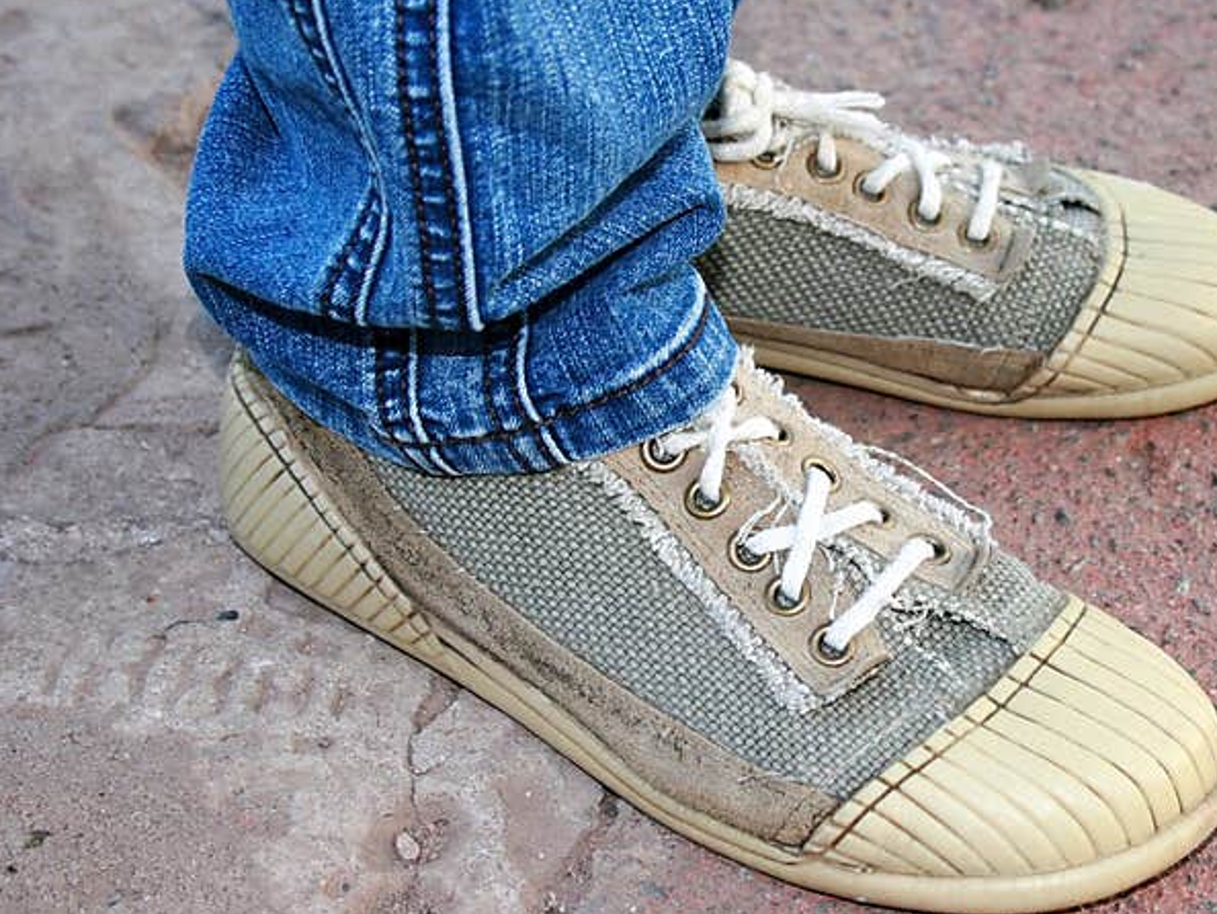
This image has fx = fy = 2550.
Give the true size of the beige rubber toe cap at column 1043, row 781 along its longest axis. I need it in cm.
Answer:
10 cm.
